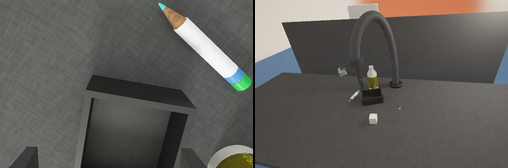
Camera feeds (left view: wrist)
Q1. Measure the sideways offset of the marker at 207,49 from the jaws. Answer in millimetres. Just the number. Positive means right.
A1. 96

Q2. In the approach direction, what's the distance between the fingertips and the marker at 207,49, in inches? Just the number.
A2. 4.0

